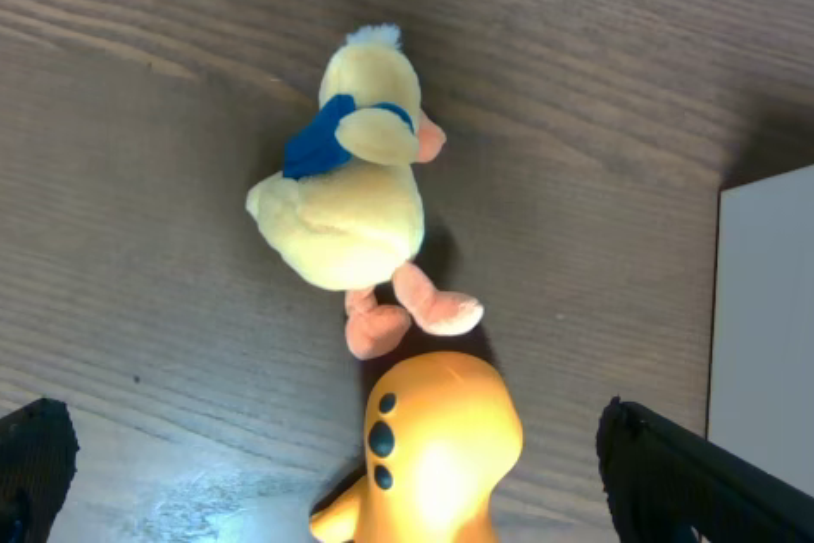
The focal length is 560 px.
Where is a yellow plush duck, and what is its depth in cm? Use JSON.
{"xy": [335, 209], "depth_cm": 22.5}
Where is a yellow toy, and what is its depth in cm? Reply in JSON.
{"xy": [442, 424], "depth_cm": 21.8}
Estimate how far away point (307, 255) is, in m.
0.230
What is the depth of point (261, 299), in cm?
28.1
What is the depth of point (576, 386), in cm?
28.4
